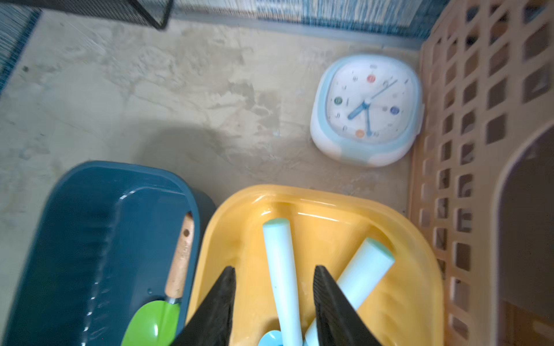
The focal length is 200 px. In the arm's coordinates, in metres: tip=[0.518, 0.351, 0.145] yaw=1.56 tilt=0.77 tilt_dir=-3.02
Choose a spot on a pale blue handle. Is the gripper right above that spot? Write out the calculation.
Pale blue handle: pixel (280, 239)
Spot straight below the gripper: (286, 262)
Error right in the picture ~ -0.005 m
Error up in the picture ~ 0.018 m
Picture right, in the arm's axes = (cos(yaw), sin(yaw)) = (cos(1.56), sin(1.56)) = (0.011, 1.000)
Picture up, in the arm's axes = (-sin(yaw), cos(yaw)) = (-1.000, 0.011)
Move = error right * picture right + error up * picture up = -0.005 * (0.011, 1.000) + 0.018 * (-1.000, 0.011) = (-0.018, -0.005) m
New position = tip + move = (0.518, 0.351) + (-0.018, -0.005) = (0.500, 0.346) m
Distance to move = sqrt((-0.018)**2 + (-0.005)**2) = 0.019 m
Lined up (within 0.02 m)? 0.019 < 0.02, so yes
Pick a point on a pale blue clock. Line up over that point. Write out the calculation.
Pale blue clock: pixel (367, 109)
Spot straight below the gripper: (286, 262)
Error right in the picture ~ 0.080 m
Error up in the picture ~ 0.128 m
Picture right, in the arm's axes = (cos(yaw), sin(yaw)) = (cos(1.56), sin(1.56)) = (0.011, 1.000)
Picture up, in the arm's axes = (-sin(yaw), cos(yaw)) = (-1.000, 0.011)
Move = error right * picture right + error up * picture up = 0.080 * (0.011, 1.000) + 0.128 * (-1.000, 0.011) = (-0.127, 0.081) m
New position = tip + move = (0.518, 0.351) + (-0.127, 0.081) = (0.391, 0.432) m
Distance to move = sqrt((-0.127)**2 + 0.081**2) = 0.151 m
Lined up to begin with (within 0.02 m)? 0.151 >= 0.02, so no
